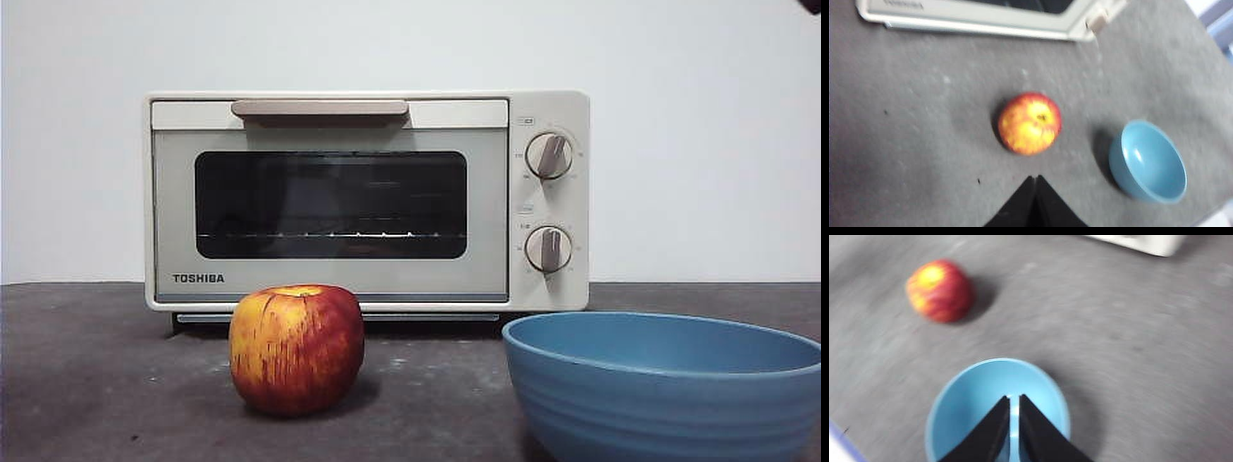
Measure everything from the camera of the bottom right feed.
The photo places the apple located at (938, 290) at a depth of 352 millimetres.
The depth of the bowl located at (972, 400) is 314 millimetres.
The lateral shift required before the jaws line up with the apple located at (938, 290) is 83 millimetres to the left.
The left-right offset of the bowl located at (972, 400) with respect to the end effector is 41 millimetres to the left.
